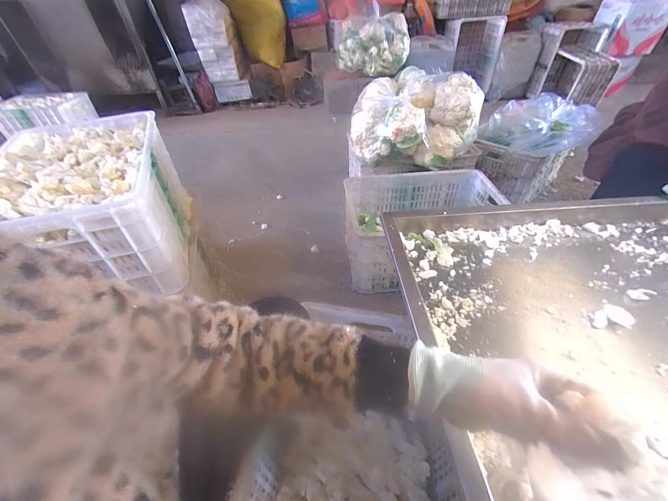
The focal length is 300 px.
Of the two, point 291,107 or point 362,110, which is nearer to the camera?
point 362,110

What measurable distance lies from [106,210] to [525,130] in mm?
1364

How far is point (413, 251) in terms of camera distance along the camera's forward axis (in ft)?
2.015

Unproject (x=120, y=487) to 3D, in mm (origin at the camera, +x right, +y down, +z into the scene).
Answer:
(-123, 136, 172)

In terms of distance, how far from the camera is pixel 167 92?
1.918 meters

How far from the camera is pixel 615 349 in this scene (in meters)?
0.449

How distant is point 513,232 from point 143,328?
2.215ft

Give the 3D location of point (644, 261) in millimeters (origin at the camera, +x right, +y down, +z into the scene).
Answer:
(587, 20, 565)

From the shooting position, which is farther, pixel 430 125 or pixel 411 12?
pixel 411 12

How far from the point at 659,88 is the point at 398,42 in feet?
4.297

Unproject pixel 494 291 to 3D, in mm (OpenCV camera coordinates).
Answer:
(288, 73, 535)

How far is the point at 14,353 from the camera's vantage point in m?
0.134

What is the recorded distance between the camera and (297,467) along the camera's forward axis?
2.065ft

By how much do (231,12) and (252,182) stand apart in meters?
0.876

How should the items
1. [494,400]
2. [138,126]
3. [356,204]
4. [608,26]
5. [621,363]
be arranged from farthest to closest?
1. [608,26]
2. [356,204]
3. [138,126]
4. [621,363]
5. [494,400]

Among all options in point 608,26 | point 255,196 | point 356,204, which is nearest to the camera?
point 356,204

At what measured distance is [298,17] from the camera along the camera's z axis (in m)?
1.750

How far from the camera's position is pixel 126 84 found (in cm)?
179.1

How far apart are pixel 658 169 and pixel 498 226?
0.565 m

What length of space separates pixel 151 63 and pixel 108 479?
2314 mm

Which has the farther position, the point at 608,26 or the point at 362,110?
the point at 608,26

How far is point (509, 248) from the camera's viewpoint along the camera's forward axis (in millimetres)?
613

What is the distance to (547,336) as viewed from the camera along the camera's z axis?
472 mm
